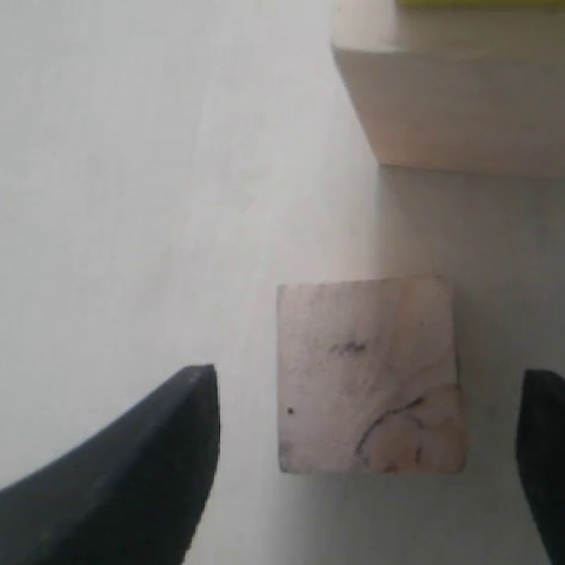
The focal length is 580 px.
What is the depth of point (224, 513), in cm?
16.2
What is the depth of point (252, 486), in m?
0.16
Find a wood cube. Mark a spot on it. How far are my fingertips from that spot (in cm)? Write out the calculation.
Where the fingertips would meet: at (376, 410), depth ≈ 12.0 cm
Wood cube: at (369, 403), depth ≈ 12.1 cm
Forward = object depth − fingertip depth = 12.1 − 12.0 = 0.1 cm
Right of the fingertips ≈ -0.2 cm
Down from the fingertips ≈ -0.1 cm
Straight-line distance = √(forward² + right² + down²) = √(0.1² + (-0.2)² + (-0.1)²) = 0.2 cm
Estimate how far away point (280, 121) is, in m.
0.17
